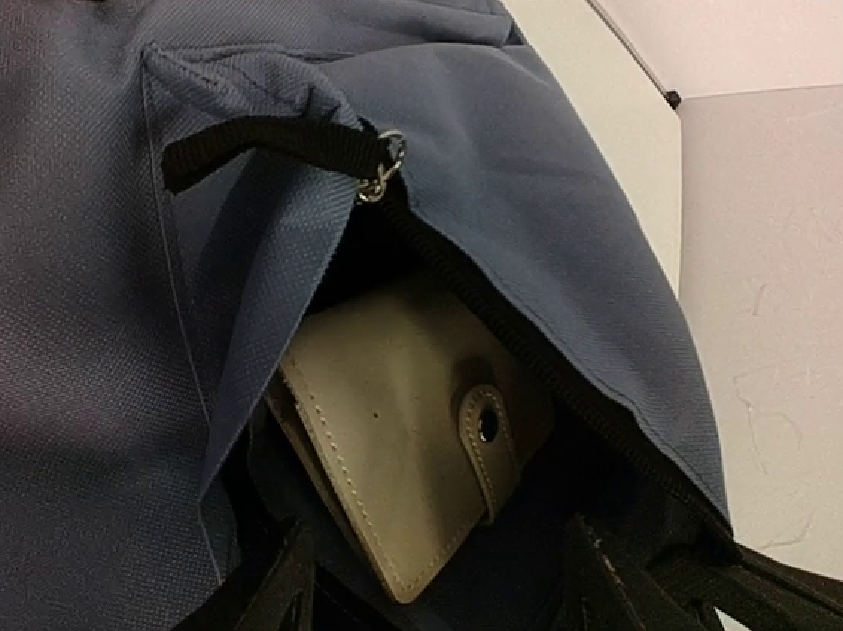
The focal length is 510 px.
Hey, can you tell whether the gripper is left or right of the bag at (247, 130) in this picture?
Answer:
right
Against the bag at (247, 130), is the tan wallet at (414, 420) down or up in the picture?
Answer:
down
For a robot that picked up the tan wallet at (414, 420), which way would it carry it to reach the bag at (247, 130), left or right in the frame?
Answer:
left
